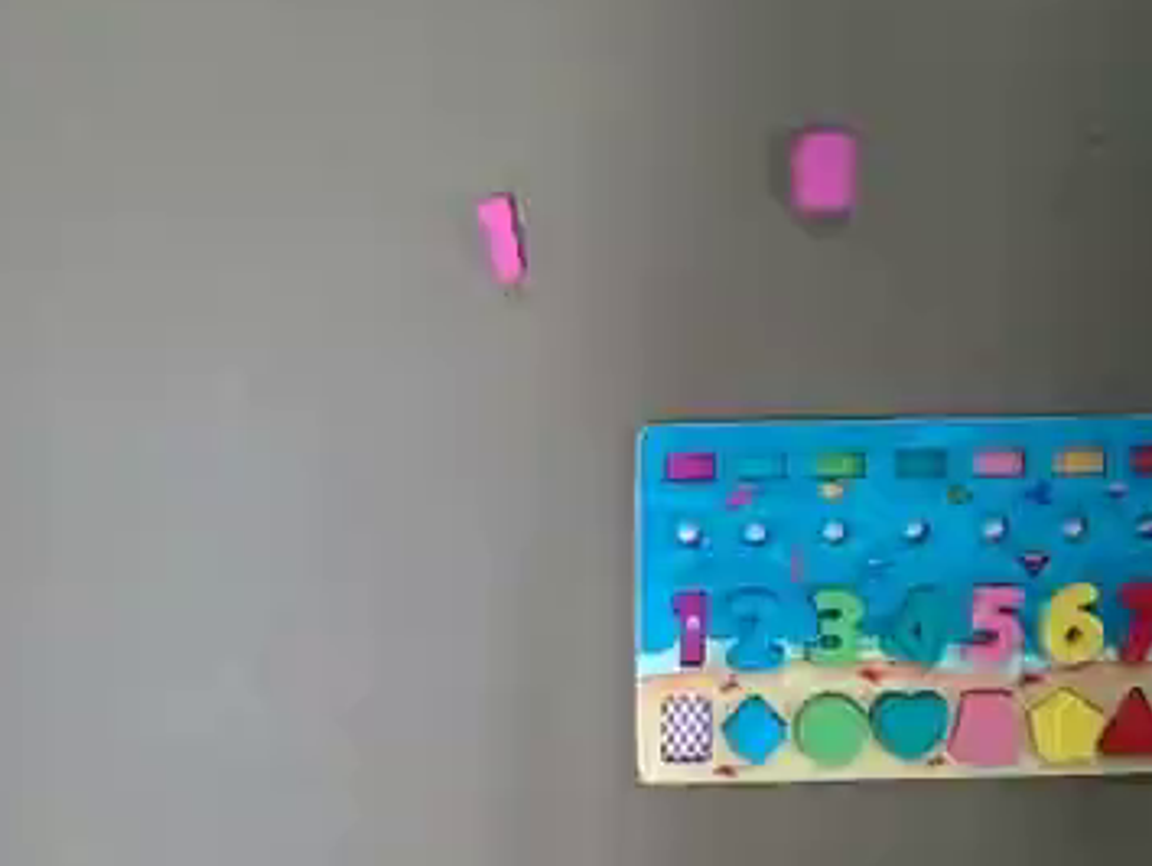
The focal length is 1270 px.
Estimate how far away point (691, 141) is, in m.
0.58
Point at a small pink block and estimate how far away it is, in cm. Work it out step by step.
Pixel: (821, 154)
Edges: (824, 128), (824, 216)
Size in the image = 216 - 128 = 88 px
Actual size ~ 3.9 cm
Depth = focal length * actual size / size in the image = 1270 * 3.9 / 88 = 56.3 cm
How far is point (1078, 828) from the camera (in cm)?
64.5
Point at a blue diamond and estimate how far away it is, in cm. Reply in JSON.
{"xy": [756, 727], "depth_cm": 63.0}
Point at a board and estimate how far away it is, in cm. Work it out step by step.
Pixel: (909, 597)
Edges: (1074, 419), (1080, 773)
Size in the image = sqrt((1080 - 1074)**2 + (773 - 419)**2) = 354 px
Actual size ~ 17.9 cm
Depth = focal length * actual size / size in the image = 1270 * 17.9 / 354 = 64.2 cm
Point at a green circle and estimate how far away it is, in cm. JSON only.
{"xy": [828, 727], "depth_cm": 63.0}
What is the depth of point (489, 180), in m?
0.59
